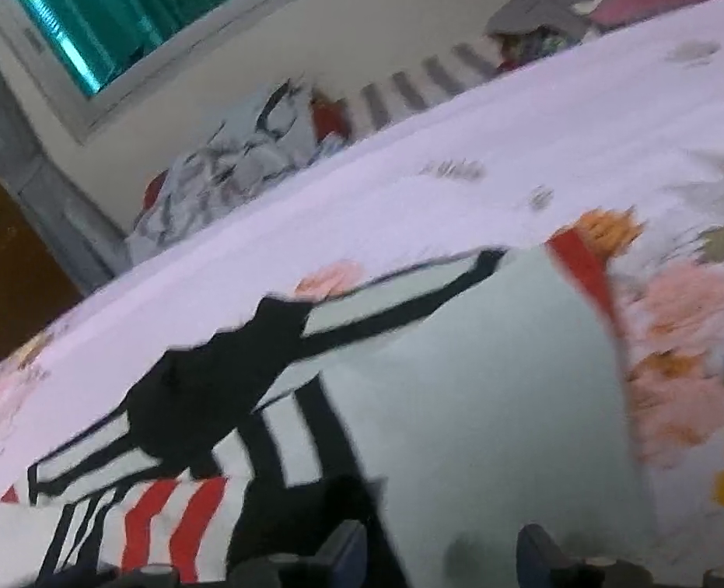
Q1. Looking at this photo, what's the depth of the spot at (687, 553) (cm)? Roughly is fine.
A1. approx. 15 centimetres

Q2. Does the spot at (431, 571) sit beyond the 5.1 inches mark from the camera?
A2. yes

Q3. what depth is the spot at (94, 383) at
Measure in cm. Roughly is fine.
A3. approx. 47 centimetres

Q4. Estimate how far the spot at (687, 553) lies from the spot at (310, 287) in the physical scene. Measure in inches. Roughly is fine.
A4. approx. 12 inches

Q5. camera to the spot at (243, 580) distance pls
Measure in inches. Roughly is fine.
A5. approx. 3 inches

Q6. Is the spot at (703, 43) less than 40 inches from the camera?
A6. yes

